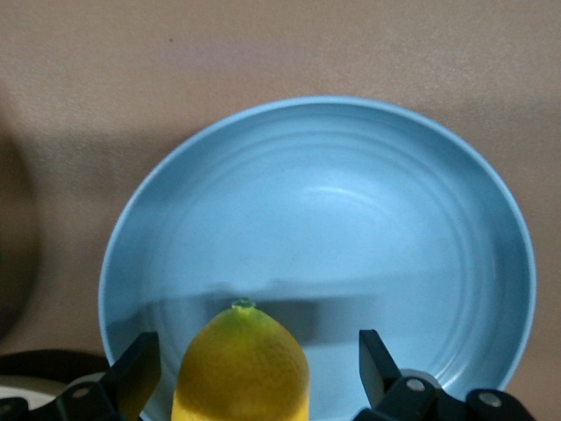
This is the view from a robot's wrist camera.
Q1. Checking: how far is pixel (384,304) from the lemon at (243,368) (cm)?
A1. I'd say 8.3 centimeters.

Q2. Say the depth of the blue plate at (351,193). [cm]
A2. The depth is 16.1 centimeters.

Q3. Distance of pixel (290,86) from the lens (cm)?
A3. I'd say 15.3 centimeters.

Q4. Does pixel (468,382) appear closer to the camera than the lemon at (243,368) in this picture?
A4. No.

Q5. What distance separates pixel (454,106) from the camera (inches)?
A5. Roughly 6.2 inches.

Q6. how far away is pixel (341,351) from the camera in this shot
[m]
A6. It's about 0.180 meters away.

